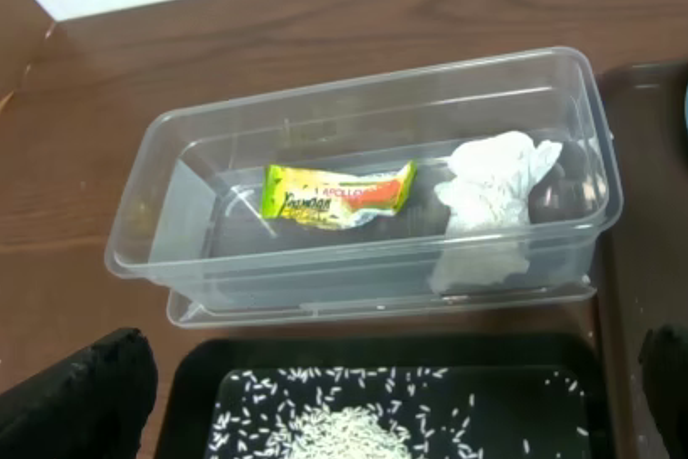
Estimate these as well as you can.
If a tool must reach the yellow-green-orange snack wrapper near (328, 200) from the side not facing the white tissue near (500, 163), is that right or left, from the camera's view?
left
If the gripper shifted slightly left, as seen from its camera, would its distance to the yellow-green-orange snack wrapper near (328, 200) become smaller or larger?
smaller
